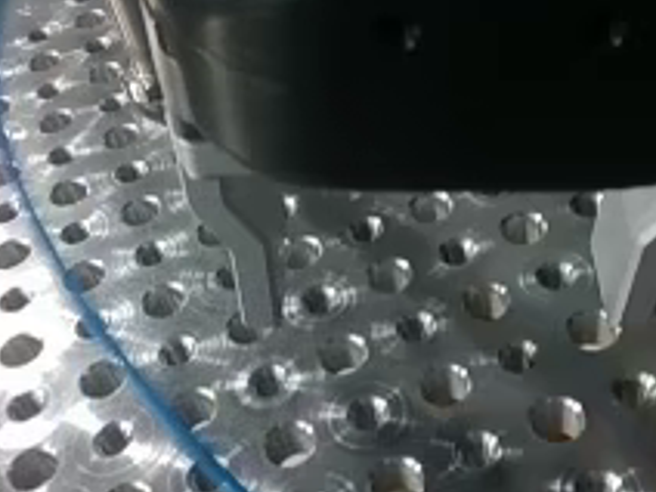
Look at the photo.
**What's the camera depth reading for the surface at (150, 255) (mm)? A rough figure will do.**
200

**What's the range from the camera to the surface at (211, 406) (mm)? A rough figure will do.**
168

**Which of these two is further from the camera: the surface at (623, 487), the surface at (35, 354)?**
surface at (35, 354)

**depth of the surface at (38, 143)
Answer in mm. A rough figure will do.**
231

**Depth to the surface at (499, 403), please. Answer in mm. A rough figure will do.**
157

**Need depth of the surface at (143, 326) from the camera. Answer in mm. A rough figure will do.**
184

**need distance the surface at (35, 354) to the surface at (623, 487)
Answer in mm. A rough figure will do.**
112

